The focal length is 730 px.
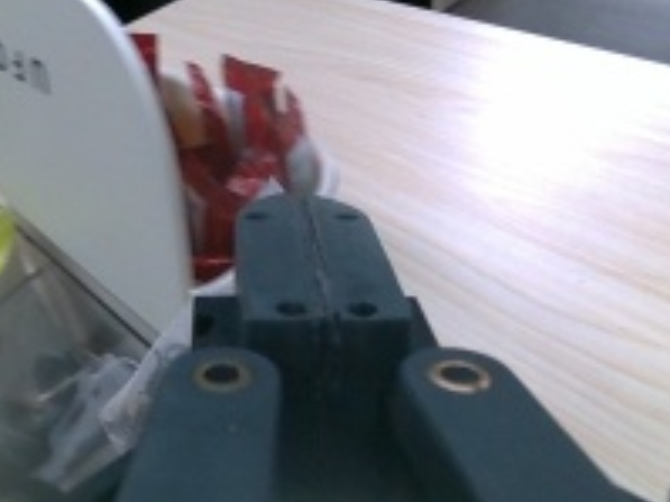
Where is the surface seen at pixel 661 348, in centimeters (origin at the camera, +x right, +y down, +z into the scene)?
(13.5, 4.0, 33.0)

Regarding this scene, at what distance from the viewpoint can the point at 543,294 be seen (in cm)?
35.9

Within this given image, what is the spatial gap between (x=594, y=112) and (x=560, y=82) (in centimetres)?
4.2

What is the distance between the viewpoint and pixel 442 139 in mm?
461

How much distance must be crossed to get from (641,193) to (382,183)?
13.5 centimetres

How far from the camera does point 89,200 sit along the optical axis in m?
0.186

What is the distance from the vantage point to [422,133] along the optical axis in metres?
0.470

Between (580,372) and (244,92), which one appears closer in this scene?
(244,92)

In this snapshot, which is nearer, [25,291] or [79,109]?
[79,109]

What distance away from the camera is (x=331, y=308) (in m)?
0.086

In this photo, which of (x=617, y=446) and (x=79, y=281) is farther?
(x=617, y=446)

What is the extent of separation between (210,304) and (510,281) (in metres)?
0.294

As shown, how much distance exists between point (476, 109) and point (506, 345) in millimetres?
197

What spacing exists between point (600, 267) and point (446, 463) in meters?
0.325

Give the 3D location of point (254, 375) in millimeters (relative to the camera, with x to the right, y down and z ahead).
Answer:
(-8, 12, 71)

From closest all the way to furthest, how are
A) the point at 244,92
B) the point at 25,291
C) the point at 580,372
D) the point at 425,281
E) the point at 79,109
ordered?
the point at 79,109 < the point at 244,92 < the point at 25,291 < the point at 580,372 < the point at 425,281

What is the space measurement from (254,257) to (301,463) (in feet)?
0.086

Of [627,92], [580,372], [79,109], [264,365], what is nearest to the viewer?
[264,365]

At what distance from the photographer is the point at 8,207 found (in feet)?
0.786

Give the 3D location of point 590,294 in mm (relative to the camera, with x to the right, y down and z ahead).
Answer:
(115, 19, 356)

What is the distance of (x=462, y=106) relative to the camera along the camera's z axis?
1.604ft

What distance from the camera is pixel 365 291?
0.088 metres

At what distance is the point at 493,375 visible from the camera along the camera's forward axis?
0.245 feet
